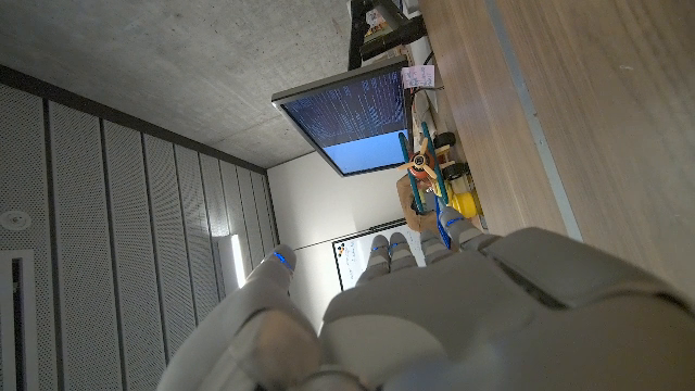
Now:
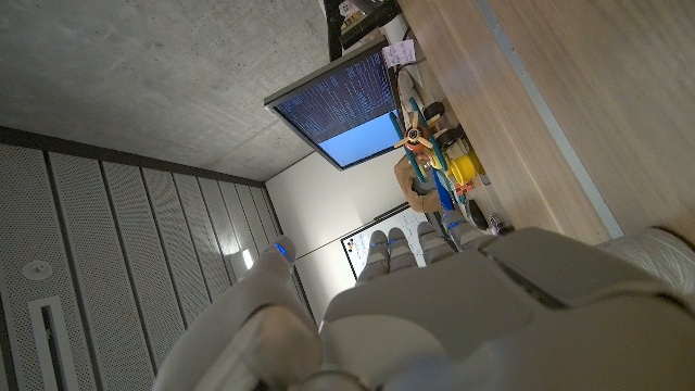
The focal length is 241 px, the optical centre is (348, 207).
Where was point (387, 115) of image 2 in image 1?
[396, 133]
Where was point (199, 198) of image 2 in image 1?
[197, 174]
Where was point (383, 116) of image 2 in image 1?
[392, 134]
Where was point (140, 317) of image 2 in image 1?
[115, 286]
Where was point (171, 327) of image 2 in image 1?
[144, 301]
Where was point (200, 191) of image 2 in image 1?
[199, 168]
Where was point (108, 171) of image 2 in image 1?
[107, 130]
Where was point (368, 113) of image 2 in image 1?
[378, 128]
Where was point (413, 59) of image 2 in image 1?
[431, 84]
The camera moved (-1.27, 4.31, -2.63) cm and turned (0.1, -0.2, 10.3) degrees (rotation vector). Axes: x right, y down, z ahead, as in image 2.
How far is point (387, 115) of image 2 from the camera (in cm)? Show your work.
In image 1: (396, 133)
Lens distortion: small, but non-square pixels can throw off triangulation
Depth ≈ 89.9 cm
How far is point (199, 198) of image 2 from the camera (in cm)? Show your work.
In image 1: (197, 174)
Lens distortion: small
Without the rotation = (197, 174) rotated by (-0.1, 0.2, -10.3) degrees = (195, 202)
Parallax in x = 195 − 199 = -4 px, too small to triangulate
Depth ≈ 177.8 cm
